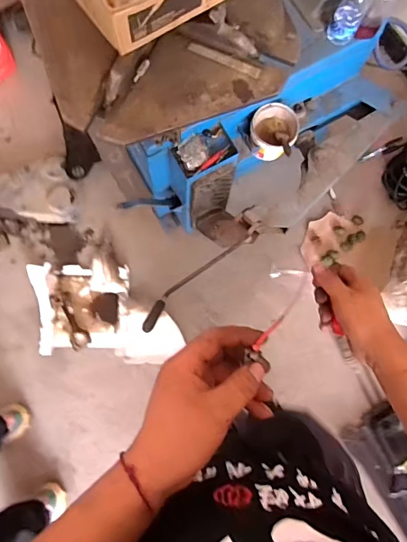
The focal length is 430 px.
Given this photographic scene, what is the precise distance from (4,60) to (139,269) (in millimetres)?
920

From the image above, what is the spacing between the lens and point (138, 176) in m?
1.349

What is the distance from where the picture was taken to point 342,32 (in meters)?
1.048

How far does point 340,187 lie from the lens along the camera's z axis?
4.985 ft

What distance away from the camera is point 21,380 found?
4.576ft

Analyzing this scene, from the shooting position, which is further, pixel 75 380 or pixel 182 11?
pixel 75 380

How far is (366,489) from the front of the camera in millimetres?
1406

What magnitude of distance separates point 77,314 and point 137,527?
3.896 ft

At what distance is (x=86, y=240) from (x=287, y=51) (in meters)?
0.930

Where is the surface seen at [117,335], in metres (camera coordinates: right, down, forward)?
(-0.293, 0.215, 1.445)

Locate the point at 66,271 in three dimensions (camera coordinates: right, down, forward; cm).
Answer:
(-47.4, 0.0, 146.3)

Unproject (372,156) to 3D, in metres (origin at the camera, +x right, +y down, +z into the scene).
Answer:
(0.622, -0.426, 1.573)

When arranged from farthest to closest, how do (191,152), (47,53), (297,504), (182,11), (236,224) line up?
(236,224)
(191,152)
(47,53)
(182,11)
(297,504)

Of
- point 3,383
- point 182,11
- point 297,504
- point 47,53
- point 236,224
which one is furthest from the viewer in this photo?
point 3,383

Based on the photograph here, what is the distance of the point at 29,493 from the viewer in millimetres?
1335

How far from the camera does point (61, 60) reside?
0.843m

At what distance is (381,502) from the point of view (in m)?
1.382

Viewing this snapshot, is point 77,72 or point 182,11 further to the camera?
point 77,72

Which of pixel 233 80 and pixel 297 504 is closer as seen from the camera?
pixel 297 504

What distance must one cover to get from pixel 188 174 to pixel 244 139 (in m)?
0.226

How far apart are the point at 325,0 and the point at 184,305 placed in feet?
3.153

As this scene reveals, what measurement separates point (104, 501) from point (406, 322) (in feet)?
4.407

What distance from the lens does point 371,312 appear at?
50.9 cm
